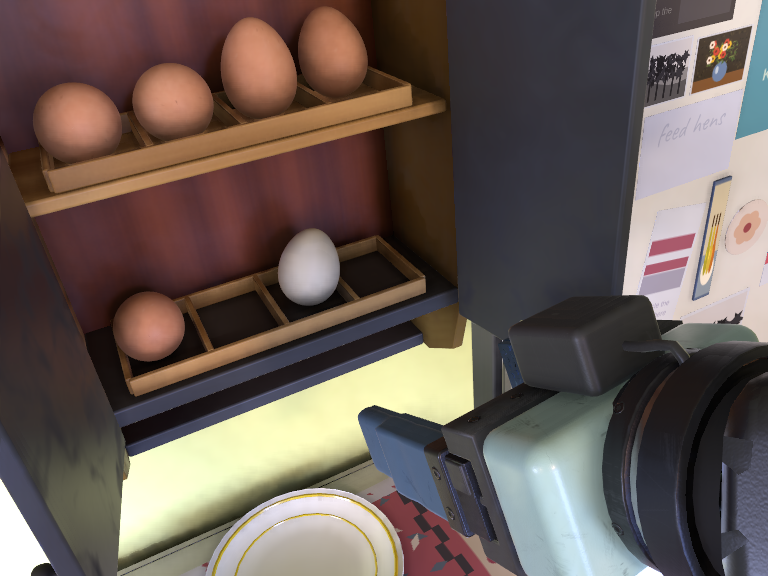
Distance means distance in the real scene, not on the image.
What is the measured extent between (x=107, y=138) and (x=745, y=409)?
12.31 inches

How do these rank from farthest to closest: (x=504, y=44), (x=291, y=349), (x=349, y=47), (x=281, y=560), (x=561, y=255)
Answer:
(x=281, y=560) > (x=291, y=349) > (x=349, y=47) > (x=561, y=255) > (x=504, y=44)

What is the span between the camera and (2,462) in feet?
0.73

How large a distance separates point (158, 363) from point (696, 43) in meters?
0.58

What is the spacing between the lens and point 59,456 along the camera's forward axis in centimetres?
26.2

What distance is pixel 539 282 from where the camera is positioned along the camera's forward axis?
1.209 feet

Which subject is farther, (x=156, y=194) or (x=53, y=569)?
(x=156, y=194)

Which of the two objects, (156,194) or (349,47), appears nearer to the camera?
(349,47)

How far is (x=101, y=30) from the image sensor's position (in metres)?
0.38

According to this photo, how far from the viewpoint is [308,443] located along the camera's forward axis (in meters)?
0.61

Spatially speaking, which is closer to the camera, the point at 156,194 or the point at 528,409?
the point at 528,409

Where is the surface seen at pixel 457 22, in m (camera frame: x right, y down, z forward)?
(0.038, -0.138, 0.342)

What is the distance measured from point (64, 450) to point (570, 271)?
25.3 centimetres

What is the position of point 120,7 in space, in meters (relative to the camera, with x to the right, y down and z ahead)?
(-0.152, -0.162, 0.380)

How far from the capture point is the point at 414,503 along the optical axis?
1.924 ft

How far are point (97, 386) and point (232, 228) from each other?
16.6cm

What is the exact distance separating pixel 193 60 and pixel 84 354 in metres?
0.20

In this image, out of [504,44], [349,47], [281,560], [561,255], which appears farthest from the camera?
[281,560]

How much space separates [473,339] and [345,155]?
1.420ft

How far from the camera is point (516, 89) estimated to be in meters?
0.33

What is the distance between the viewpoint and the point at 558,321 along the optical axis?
0.20 metres

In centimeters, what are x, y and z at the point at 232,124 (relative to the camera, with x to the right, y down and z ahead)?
(-8.6, -9.2, 37.1)

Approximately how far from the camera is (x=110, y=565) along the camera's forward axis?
29.3 centimetres
